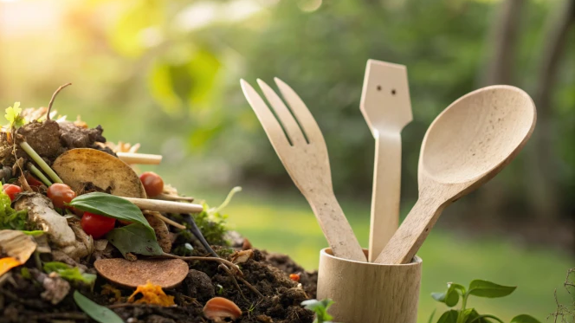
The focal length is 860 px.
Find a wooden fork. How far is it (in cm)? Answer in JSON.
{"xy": [305, 161], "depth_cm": 52.2}
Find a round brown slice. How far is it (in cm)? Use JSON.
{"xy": [143, 272], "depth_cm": 45.3}
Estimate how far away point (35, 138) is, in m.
0.494
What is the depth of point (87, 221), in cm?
45.8
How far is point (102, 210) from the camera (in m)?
0.452
